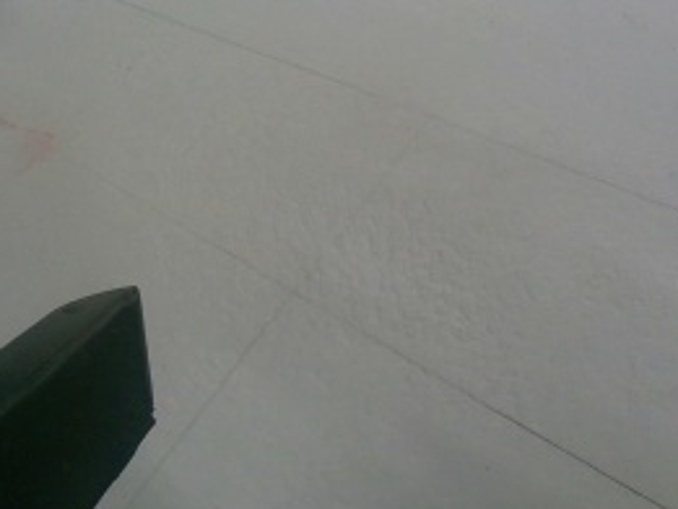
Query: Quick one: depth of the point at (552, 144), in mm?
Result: 214 mm.
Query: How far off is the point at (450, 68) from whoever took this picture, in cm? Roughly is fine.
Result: 24 cm.
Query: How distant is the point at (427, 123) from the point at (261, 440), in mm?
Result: 138 mm.
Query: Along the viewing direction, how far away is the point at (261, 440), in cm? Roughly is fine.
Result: 18 cm.
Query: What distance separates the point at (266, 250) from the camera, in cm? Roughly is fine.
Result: 21 cm.
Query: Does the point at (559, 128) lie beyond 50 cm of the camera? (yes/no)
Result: No.
